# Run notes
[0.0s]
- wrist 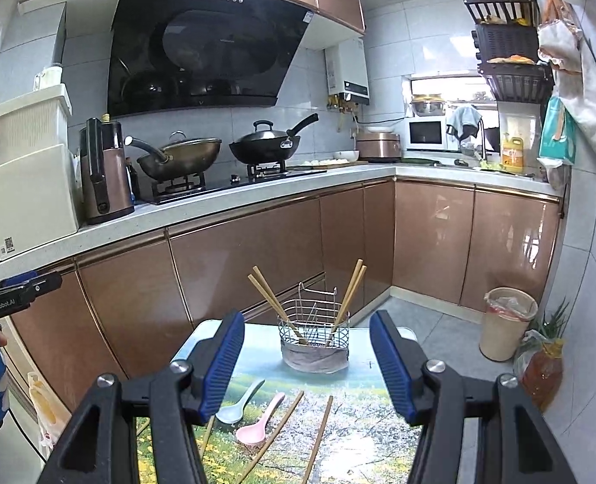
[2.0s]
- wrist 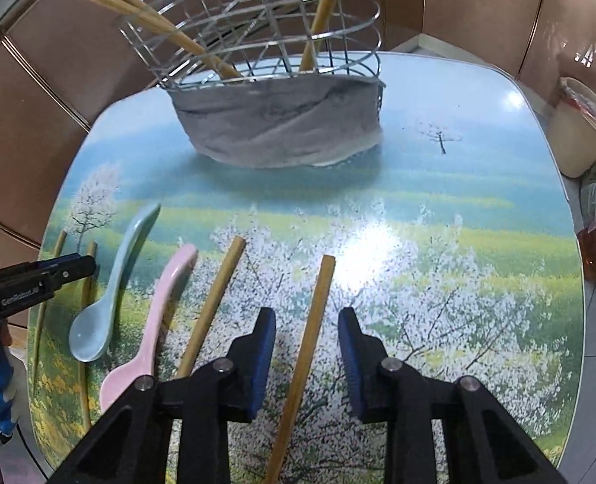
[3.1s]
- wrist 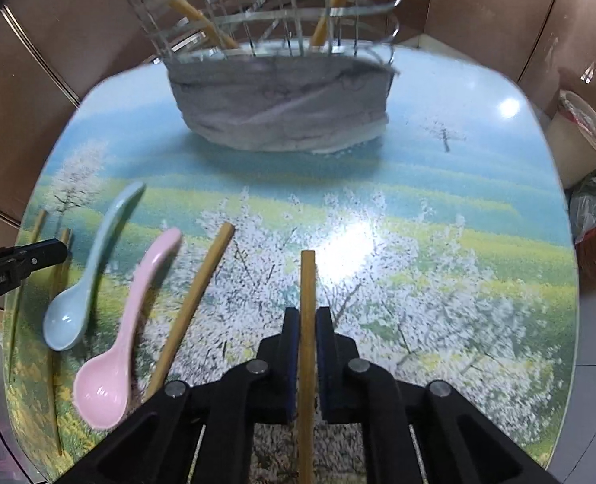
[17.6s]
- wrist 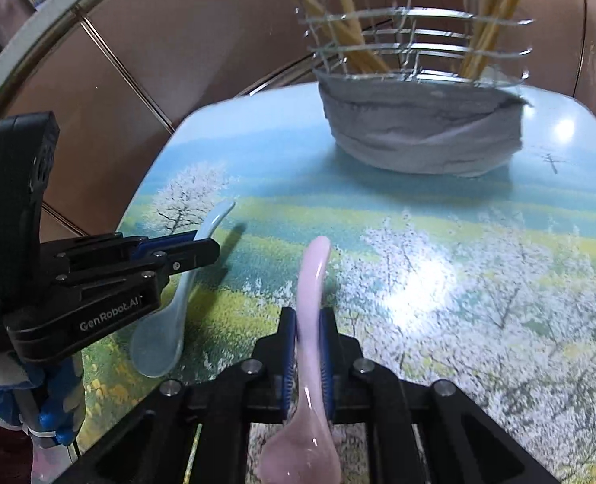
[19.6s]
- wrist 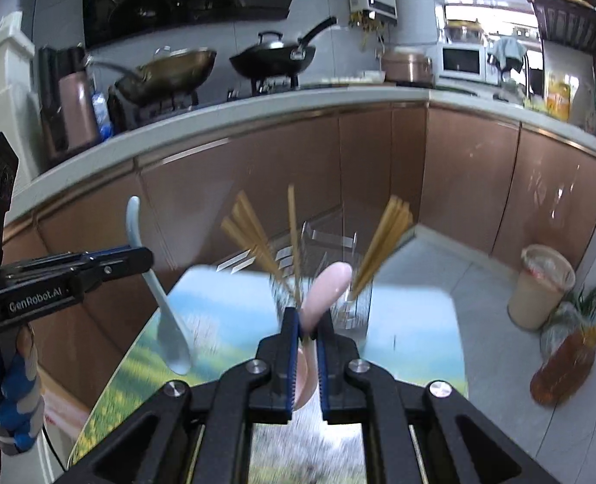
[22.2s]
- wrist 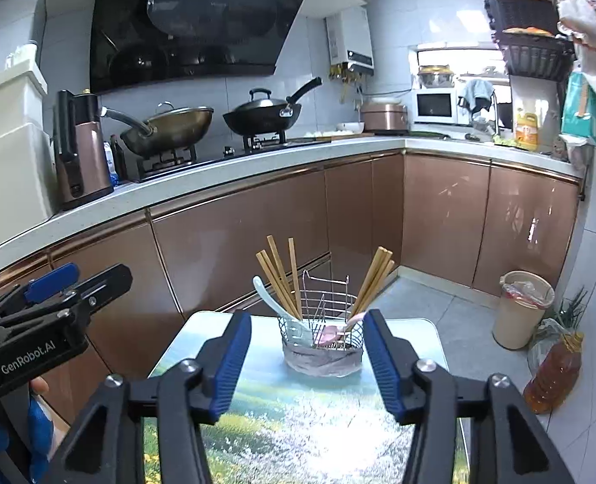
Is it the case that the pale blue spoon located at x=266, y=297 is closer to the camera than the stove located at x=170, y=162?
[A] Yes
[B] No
A
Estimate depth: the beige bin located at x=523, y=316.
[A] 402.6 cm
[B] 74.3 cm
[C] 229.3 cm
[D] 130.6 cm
B
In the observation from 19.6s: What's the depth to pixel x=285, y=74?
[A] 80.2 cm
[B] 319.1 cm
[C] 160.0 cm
A
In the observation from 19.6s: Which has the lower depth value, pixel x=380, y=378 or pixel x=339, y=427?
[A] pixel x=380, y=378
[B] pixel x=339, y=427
A
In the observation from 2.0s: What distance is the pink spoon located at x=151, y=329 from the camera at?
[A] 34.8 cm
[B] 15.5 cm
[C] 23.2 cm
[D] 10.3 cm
B
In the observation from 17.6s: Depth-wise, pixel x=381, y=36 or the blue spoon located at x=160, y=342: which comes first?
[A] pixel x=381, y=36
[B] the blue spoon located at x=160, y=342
B
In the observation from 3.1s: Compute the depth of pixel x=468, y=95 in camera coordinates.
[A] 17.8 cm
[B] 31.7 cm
A
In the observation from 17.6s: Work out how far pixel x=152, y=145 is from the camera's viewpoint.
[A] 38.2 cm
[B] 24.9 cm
A
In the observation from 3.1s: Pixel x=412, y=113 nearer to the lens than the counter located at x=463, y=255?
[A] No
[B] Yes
A
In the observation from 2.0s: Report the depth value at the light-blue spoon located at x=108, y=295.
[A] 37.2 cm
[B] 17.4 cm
B
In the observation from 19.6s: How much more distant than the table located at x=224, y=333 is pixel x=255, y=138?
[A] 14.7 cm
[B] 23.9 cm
A
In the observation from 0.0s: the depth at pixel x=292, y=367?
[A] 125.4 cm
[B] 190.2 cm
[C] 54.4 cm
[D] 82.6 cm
C
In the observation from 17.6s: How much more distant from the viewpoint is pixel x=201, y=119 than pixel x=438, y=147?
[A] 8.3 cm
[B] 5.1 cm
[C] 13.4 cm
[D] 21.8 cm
D
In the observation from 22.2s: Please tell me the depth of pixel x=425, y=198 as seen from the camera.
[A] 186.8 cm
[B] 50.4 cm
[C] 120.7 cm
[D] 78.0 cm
C
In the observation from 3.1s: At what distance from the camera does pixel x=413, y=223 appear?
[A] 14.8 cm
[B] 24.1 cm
A
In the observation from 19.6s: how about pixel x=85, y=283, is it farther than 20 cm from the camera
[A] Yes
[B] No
B
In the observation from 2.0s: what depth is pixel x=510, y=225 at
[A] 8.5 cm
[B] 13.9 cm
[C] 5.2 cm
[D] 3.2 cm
B
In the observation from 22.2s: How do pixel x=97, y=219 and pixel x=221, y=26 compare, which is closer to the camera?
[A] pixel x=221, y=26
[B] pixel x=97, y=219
B
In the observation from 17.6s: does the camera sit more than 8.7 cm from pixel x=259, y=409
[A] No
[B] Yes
A
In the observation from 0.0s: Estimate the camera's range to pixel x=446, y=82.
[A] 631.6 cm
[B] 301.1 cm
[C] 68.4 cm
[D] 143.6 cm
D
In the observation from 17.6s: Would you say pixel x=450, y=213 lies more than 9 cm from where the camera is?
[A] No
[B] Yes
B
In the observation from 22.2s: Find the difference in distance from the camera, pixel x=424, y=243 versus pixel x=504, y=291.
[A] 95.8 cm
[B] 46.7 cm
B
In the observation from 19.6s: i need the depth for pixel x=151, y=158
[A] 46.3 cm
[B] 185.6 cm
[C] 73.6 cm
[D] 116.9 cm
A
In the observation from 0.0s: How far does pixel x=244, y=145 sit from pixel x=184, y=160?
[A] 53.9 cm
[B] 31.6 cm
B
